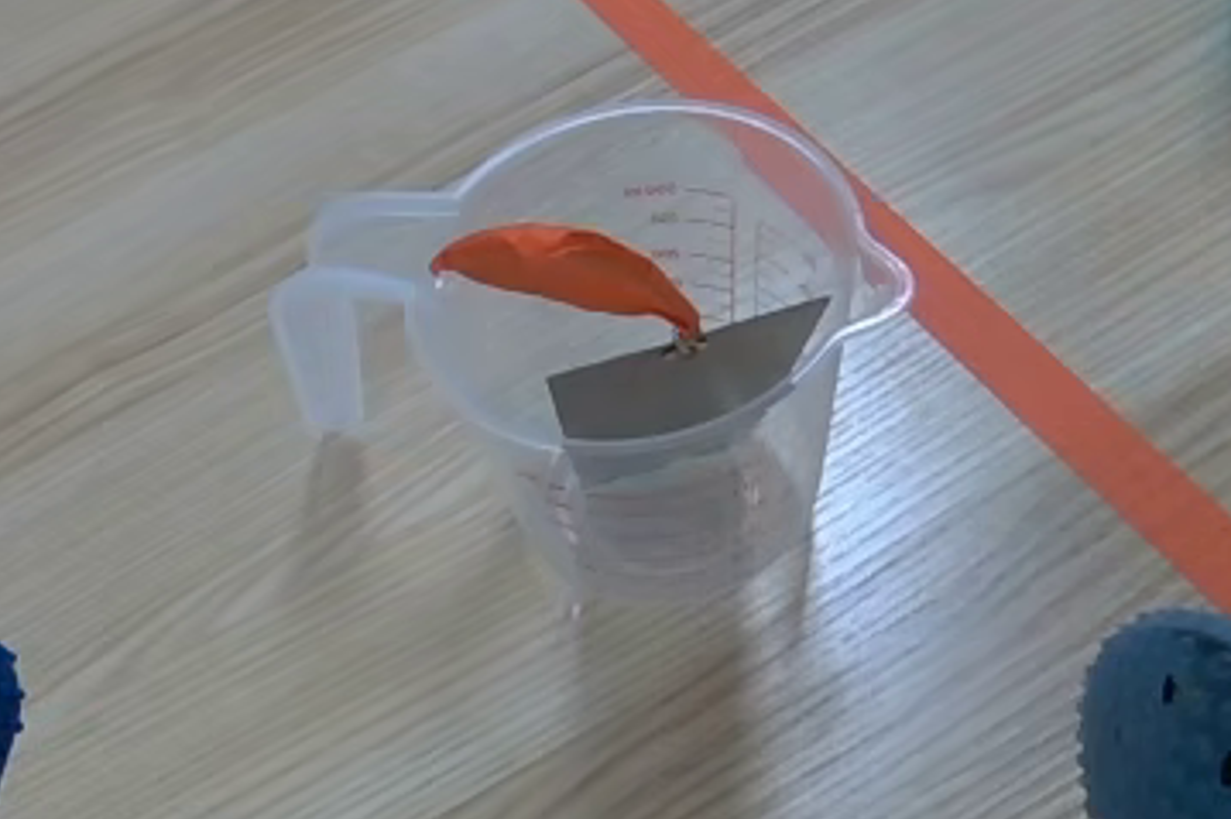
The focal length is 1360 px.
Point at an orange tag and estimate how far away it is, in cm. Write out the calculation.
Position in the image: (581, 269)
Edges: (465, 237), (686, 298)
Size in the image = √((686 - 465)² + (298 - 237)²) = 229 px
Real size ≈ 4.5 cm
Distance from the camera = focal length · real size / size in the image = 1360 · 4.5 / 229 = 26.7 cm
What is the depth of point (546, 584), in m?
0.34
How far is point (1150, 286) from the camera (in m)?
0.35
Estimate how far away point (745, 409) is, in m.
0.26
